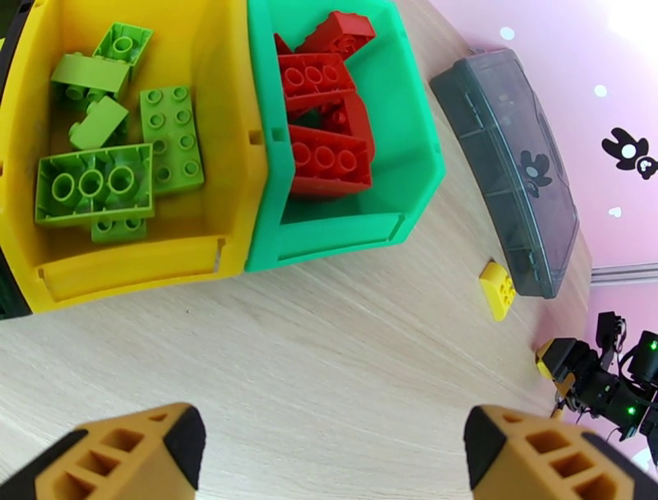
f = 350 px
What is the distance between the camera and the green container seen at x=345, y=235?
0.206 metres
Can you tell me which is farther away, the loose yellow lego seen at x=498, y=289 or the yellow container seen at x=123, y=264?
The loose yellow lego
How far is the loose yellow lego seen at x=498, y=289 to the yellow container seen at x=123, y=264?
0.344 metres
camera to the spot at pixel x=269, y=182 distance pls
0.144 metres
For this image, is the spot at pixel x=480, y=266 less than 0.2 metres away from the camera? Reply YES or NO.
NO
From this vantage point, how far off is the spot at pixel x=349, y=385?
0.248 metres
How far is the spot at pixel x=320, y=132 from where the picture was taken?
0.187 metres
